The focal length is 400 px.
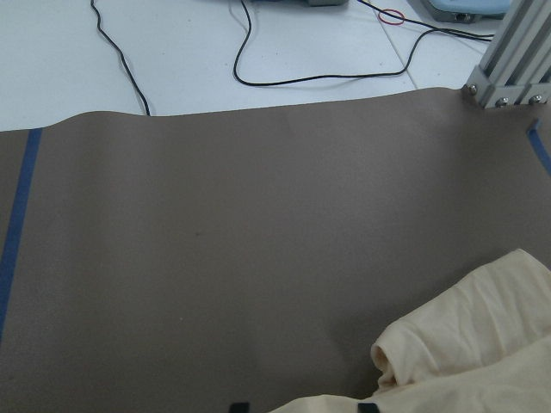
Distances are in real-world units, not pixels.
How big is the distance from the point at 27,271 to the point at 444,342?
0.255 meters

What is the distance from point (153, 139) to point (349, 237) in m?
0.169

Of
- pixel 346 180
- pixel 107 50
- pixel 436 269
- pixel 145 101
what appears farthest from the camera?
pixel 107 50

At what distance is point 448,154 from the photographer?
32.0 centimetres

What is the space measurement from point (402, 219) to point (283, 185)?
88 mm

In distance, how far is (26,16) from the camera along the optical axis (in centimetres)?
58.3

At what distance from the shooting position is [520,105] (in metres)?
0.349

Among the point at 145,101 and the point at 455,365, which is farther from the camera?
the point at 145,101

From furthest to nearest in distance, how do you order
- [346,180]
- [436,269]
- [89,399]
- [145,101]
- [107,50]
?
[107,50] → [145,101] → [346,180] → [436,269] → [89,399]

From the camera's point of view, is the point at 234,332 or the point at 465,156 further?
the point at 465,156

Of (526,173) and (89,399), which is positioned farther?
(526,173)

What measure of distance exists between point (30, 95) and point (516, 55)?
0.519 metres

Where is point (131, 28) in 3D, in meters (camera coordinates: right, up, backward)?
(-0.209, 0.260, -0.577)

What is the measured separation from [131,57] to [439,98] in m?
0.403

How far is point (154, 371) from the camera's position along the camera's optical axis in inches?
8.71

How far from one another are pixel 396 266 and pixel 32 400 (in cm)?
22.4

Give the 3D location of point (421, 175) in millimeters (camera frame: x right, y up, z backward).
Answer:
(112, 26, -307)

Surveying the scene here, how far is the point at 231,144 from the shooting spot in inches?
12.49

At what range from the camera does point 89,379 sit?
0.218m

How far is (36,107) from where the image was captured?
48.0 centimetres

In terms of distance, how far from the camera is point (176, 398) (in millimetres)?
214

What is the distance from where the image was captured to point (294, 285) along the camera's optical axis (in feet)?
0.830

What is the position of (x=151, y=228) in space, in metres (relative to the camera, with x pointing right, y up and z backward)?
(-0.084, -0.013, -0.272)
